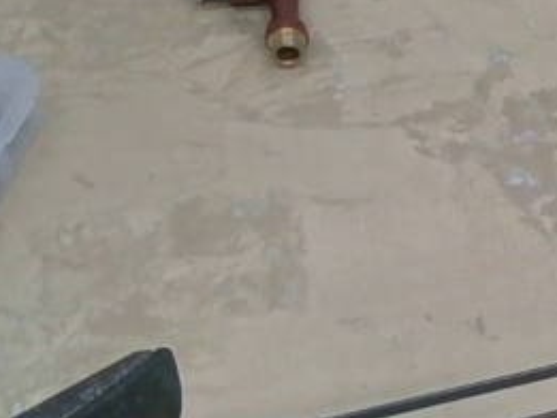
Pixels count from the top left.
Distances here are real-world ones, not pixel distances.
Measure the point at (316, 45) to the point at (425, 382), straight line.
approximately 0.249 metres
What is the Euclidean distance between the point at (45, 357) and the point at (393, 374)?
approximately 0.175 metres
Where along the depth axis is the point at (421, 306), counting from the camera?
approximately 0.504 metres
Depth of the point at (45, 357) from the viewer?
approximately 0.492 metres
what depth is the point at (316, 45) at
approximately 0.618 metres
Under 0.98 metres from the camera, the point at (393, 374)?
yes
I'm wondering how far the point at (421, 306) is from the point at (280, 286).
approximately 0.078 metres
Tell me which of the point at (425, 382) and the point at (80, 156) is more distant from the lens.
the point at (80, 156)
